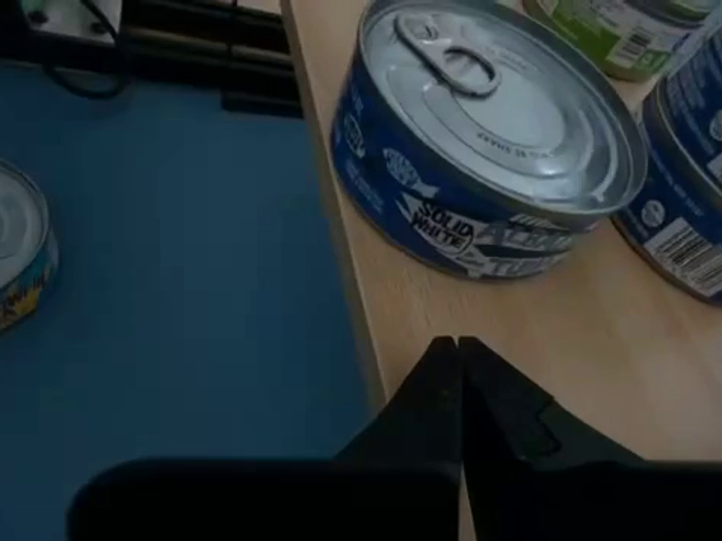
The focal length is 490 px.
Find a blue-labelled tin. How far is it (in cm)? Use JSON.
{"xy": [485, 138], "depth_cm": 11.5}
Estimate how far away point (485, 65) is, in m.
0.131
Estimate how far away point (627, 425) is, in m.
0.127
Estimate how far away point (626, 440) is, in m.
0.124
